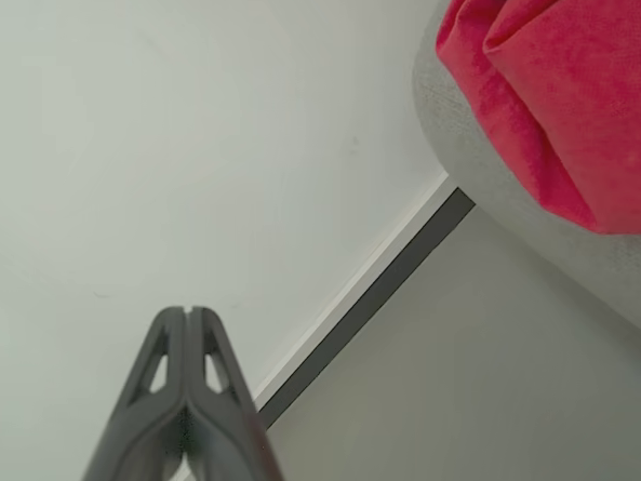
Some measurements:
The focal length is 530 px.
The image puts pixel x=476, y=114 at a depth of 0.286 meters.
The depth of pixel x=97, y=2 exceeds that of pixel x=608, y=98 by 0.319 meters.
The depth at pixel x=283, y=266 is 0.750 meters.
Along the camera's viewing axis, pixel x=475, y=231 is 0.779 meters out.
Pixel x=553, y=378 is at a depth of 0.590 meters.
